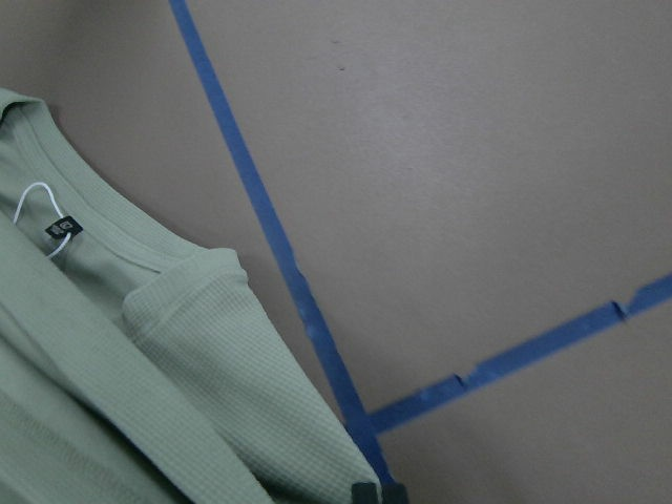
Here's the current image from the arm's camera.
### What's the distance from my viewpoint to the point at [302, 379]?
0.184 m, roughly.

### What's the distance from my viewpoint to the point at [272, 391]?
0.184 m, roughly.

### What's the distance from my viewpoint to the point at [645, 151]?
0.241 m, roughly.

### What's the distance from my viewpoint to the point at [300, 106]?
0.278 m, roughly.

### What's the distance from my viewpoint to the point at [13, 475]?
0.179 m, roughly.

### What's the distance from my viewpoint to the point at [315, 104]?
0.277 m, roughly.

